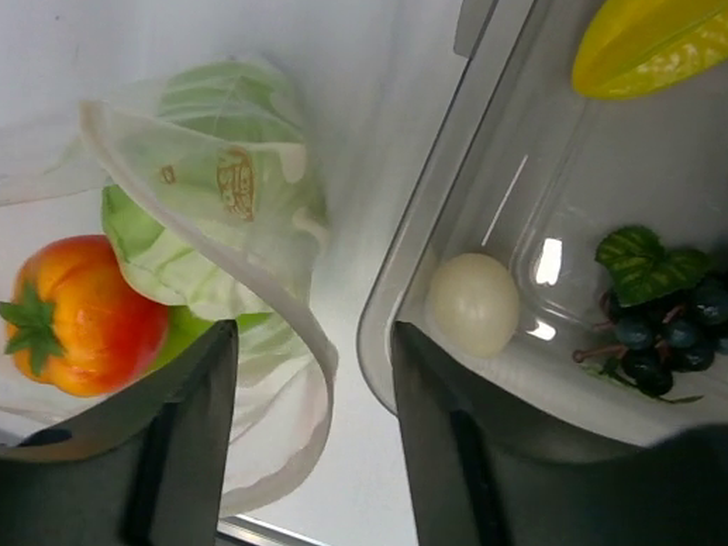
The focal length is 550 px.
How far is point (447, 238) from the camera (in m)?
0.337
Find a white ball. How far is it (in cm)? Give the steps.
Location: (472, 300)
Edges: (440, 267), (510, 337)
Size in the image = √((510 − 440)² + (337 − 267)²) = 99 px
Real size ≈ 5.3 cm
Depth = focal length × real size ÷ size in the image = 550 × 5.3 ÷ 99 = 29.4 cm
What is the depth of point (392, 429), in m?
0.364
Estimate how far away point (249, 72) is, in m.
0.340
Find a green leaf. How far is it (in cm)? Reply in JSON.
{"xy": [647, 272], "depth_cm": 28.0}
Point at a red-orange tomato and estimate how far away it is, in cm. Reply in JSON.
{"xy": [109, 331], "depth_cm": 24.0}
